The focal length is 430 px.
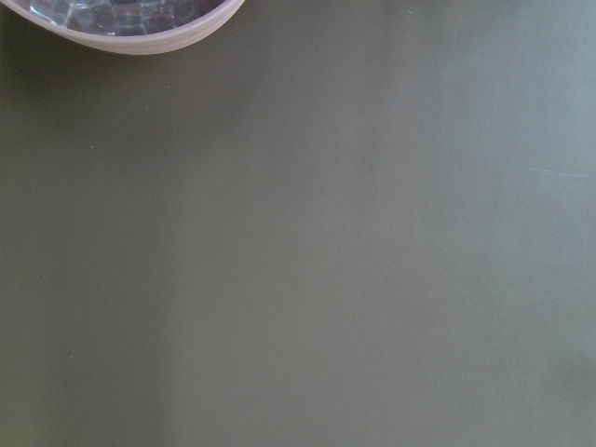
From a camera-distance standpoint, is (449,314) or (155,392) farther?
(449,314)

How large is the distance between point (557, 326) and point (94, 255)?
39.7 cm

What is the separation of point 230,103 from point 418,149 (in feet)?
0.528

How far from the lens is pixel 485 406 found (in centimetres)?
37.4

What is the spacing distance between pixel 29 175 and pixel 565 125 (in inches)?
17.66

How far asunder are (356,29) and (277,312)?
9.57 inches

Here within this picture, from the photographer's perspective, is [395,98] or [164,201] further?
[395,98]

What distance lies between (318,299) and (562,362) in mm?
229

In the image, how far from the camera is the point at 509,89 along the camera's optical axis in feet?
1.229

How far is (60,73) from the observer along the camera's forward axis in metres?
0.330

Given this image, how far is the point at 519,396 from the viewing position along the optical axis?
0.378 m

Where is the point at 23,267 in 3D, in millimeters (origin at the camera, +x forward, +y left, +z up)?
(328, 210, -35)

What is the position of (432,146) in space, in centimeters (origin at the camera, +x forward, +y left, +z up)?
(36.7, -11.4, 6.4)

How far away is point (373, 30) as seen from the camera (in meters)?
0.359

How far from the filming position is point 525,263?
0.378 m

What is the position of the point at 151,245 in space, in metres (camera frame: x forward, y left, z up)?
(0.339, 0.116, -0.018)

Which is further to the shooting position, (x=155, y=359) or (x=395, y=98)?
(x=395, y=98)

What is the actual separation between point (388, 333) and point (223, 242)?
158 mm

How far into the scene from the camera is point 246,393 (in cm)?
34.9

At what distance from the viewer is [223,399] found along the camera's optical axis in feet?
1.139

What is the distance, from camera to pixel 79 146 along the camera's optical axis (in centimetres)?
33.2
